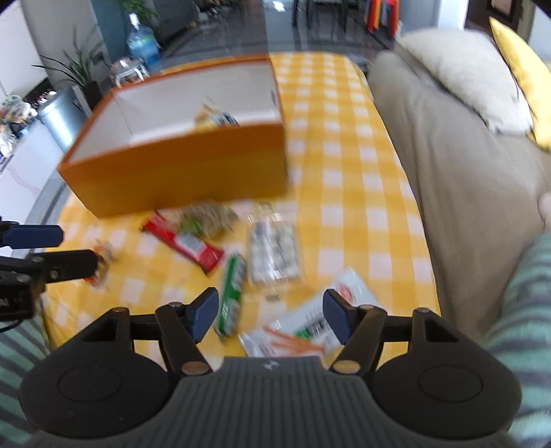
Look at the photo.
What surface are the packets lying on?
They are lying on a yellow table with a checked pattern.
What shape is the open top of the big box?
Rectangular
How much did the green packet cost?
Can't tell from the photo.
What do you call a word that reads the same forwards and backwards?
A palindrome
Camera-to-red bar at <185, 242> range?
About 0.278 m
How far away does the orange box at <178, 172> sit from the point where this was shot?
About 0.268 m
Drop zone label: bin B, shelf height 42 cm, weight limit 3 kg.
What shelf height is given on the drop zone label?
The shelf height given is 42 cm.
